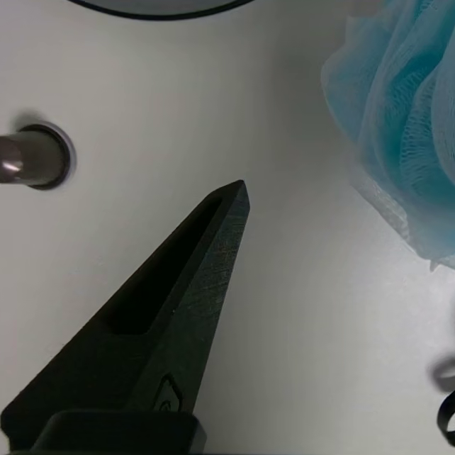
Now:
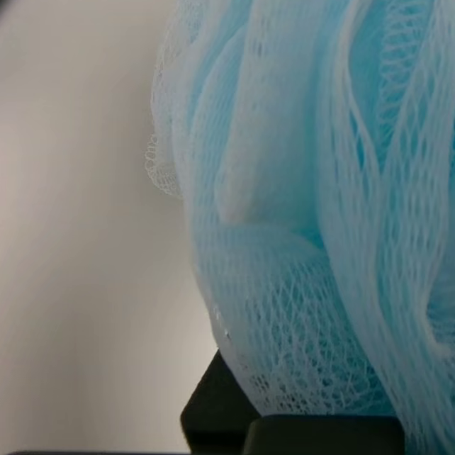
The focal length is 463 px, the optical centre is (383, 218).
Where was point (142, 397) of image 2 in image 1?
[318, 245]
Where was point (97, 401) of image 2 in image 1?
[286, 244]
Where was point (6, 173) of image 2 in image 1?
[263, 66]
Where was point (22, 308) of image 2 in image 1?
[250, 165]
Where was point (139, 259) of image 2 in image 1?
[339, 138]
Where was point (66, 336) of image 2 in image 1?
[275, 190]
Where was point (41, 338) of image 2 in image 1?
[258, 189]
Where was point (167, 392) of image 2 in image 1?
[337, 244]
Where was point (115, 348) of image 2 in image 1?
[308, 204]
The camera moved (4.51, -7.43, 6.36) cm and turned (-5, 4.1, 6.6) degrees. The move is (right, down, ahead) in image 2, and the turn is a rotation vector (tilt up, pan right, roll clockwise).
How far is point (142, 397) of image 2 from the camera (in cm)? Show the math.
Match in image 1: (318, 245)
Lens distortion: small
With the camera's turn undone = (318, 245) rotated by (5, -4.1, -6.6) degrees = (285, 214)
Parallax in y = 214 - 397 = -183 px
Pixels from centre = 214 - 218 = -4 px
Depth = (focal length * move down - pixels from centre * move ahead) / parallax = (463 * (-7.43) - (-4) * 6.36) / (-183) = (-3440.09 - (-25.44)) / (-183) = -3414.65 / (-183) = 18.7 cm
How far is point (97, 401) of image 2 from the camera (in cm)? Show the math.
Match in image 1: (286, 244)
Lens distortion: small
With the camera's turn undone = (286, 244) rotated by (5, -4.1, -6.6) degrees = (253, 217)
Parallax in y = 217 - 401 = -184 px
Pixels from centre = 217 - 218 = -1 px
Depth = (focal length * move down - pixels from centre * move ahead) / parallax = (463 * (-7.43) - (-1) * 6.36) / (-184) = (-3440.09 - (-6.36)) / (-184) = -3433.73 / (-184) = 18.7 cm
